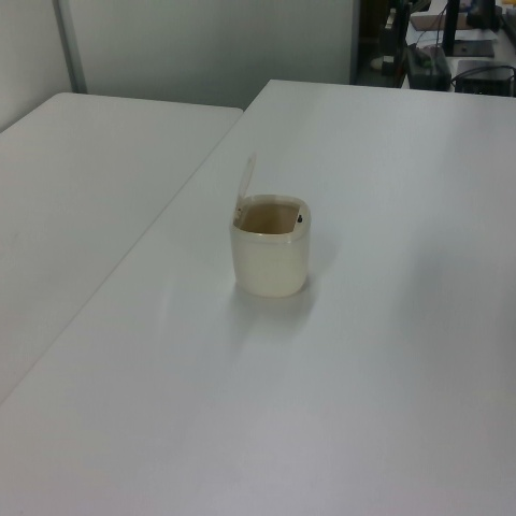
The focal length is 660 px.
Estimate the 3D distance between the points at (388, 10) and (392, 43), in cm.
4.8
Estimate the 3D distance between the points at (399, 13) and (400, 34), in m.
0.043
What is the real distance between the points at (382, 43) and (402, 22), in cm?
4.5
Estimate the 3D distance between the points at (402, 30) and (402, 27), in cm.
0.5
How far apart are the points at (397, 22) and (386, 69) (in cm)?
8.3
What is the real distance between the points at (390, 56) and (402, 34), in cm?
3.8
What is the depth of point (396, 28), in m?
0.964
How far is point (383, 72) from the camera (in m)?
1.060
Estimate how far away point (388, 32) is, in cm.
97.2
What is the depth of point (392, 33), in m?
0.970
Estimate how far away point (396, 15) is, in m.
0.977
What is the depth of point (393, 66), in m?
1.047
